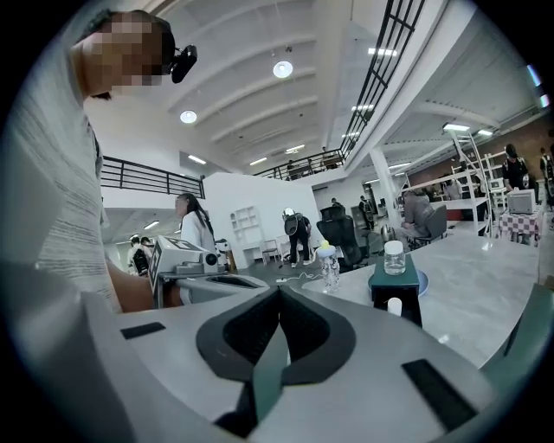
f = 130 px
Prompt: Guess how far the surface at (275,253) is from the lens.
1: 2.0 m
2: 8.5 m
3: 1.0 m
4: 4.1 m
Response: 4: 4.1 m

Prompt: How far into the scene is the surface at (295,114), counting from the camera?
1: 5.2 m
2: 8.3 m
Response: 1: 5.2 m

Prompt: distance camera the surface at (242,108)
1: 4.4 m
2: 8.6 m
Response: 1: 4.4 m

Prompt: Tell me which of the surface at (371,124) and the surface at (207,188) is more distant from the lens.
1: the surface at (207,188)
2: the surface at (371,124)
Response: 1: the surface at (207,188)

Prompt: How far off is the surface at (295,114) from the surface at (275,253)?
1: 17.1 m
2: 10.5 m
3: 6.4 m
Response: 3: 6.4 m

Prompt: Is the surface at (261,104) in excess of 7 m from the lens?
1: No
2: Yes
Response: 1: No

